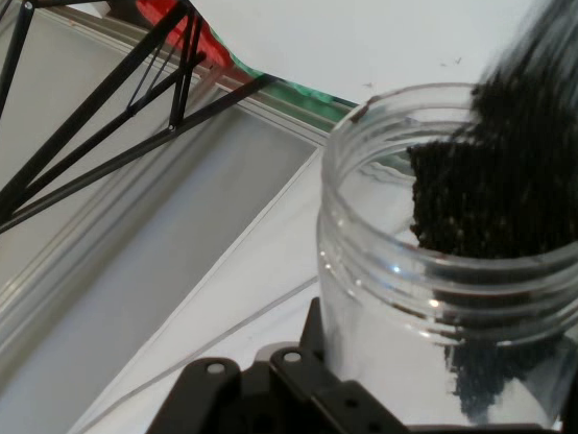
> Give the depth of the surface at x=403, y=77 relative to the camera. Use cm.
52.0 centimeters
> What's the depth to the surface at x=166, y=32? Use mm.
904 millimeters
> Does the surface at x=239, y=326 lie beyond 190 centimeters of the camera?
No
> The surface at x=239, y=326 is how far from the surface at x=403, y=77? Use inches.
17.2 inches
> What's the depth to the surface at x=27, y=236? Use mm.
1235 millimeters
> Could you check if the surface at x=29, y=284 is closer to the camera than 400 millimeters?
No
